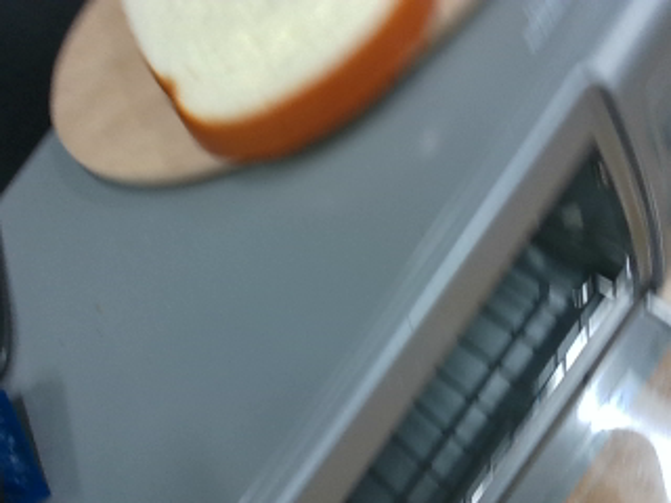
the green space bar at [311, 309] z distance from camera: green space bar not found
camera-to-plate at [116, 116] distance: 24.6 centimetres
toast (x, y): [273, 59]
